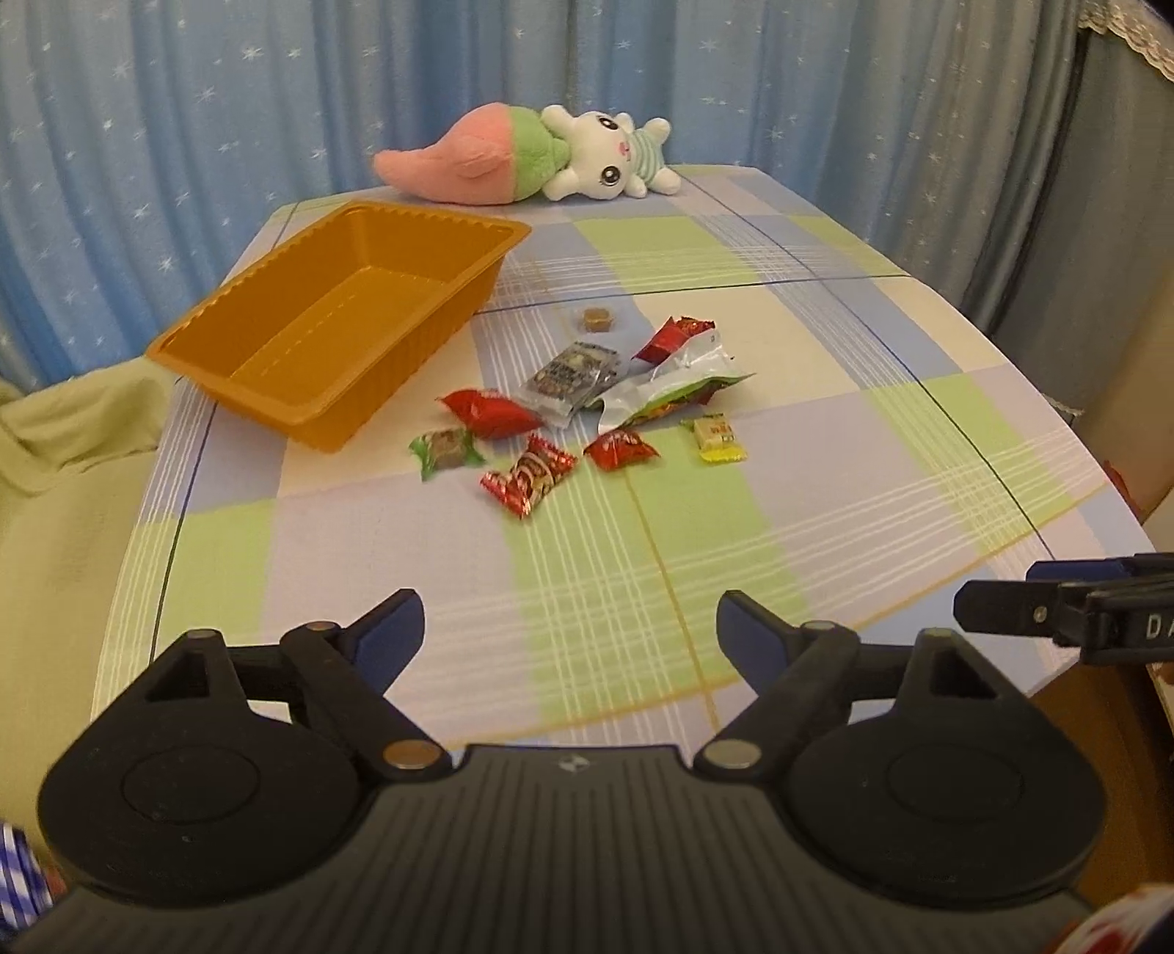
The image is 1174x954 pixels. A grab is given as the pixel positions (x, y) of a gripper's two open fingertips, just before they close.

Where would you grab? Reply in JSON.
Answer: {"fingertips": [[489, 517], [569, 443]]}

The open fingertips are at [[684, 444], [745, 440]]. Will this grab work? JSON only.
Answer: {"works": true}

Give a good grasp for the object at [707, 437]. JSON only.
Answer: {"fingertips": [[680, 443], [743, 432]]}

